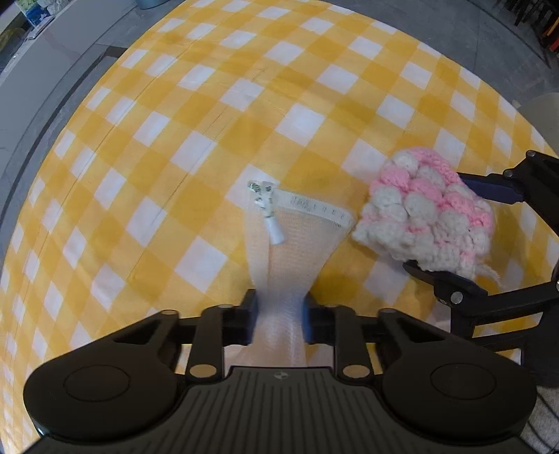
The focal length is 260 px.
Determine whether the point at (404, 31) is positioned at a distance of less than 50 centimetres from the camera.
no
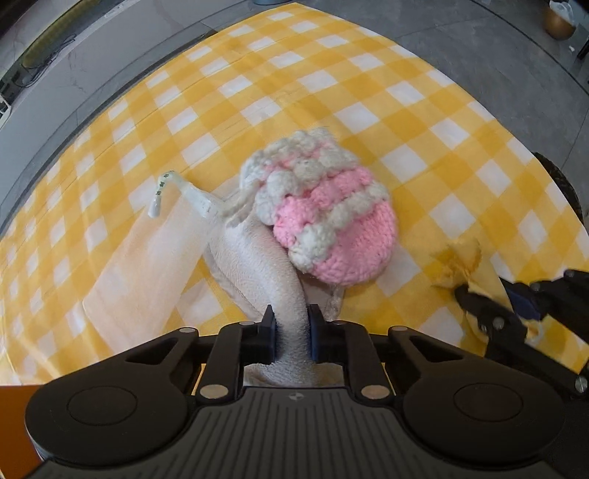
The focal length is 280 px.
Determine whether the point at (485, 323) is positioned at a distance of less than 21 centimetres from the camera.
yes
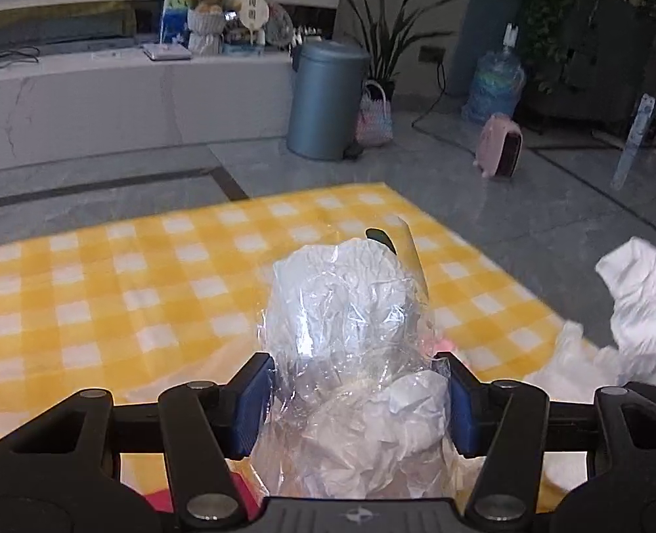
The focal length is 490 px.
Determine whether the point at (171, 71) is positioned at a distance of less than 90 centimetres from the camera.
no
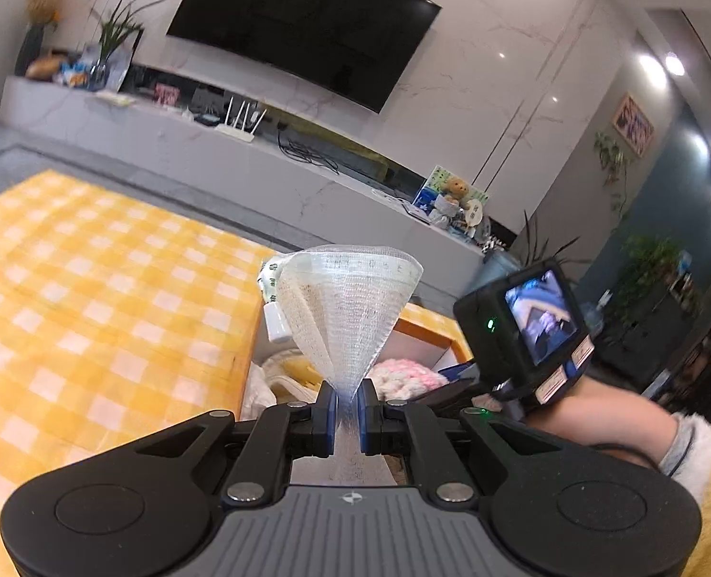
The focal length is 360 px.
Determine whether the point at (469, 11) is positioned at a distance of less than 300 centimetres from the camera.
yes
